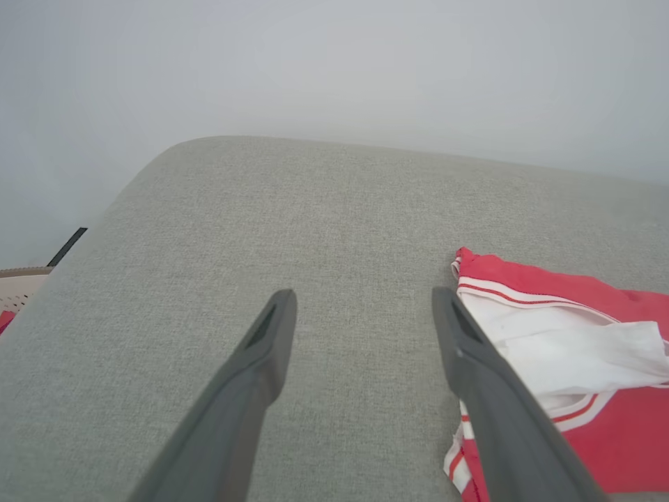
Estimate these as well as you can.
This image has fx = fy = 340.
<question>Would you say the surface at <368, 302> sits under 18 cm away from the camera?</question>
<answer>no</answer>
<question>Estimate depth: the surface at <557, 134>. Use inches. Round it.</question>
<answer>21 in or so.</answer>
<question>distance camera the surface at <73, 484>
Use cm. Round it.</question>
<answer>Close to 20 cm.</answer>
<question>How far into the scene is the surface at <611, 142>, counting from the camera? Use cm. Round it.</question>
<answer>Its depth is about 54 cm.</answer>
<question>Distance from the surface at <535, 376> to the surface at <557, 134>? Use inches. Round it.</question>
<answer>Somewhere around 20 in.</answer>
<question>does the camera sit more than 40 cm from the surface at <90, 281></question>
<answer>no</answer>
